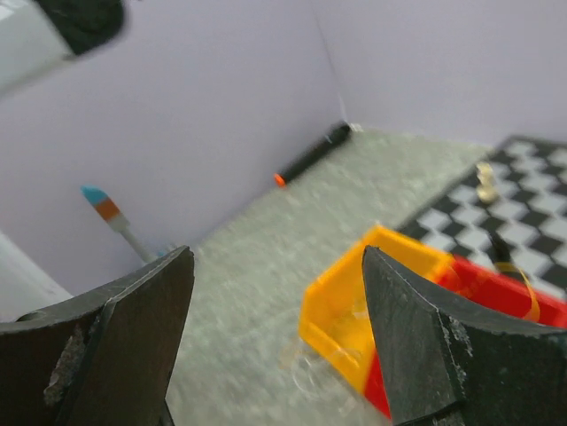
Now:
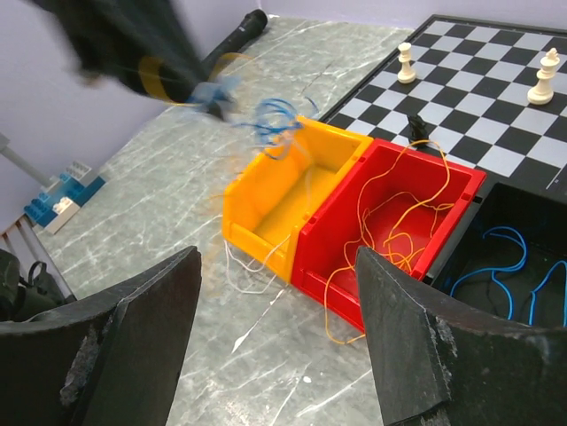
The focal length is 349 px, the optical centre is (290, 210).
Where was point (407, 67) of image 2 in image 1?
[486, 183]
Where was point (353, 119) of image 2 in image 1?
[430, 230]
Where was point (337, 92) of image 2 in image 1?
[414, 201]
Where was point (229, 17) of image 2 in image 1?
[316, 125]
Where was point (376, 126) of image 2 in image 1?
[454, 239]
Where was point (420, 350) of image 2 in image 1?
on the gripper
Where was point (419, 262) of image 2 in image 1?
hidden
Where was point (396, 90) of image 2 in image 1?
[474, 203]
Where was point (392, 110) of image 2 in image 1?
[471, 225]
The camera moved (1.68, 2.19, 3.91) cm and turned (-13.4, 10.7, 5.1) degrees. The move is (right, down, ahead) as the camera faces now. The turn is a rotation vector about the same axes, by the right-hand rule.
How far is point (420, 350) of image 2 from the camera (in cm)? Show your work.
Match in image 1: it moves with the camera, so can't triangulate
Depth by eye ≈ 7.4 cm
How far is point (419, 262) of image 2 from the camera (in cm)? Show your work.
Match in image 1: hidden, so can't triangulate
Depth by eye ≈ 29.0 cm
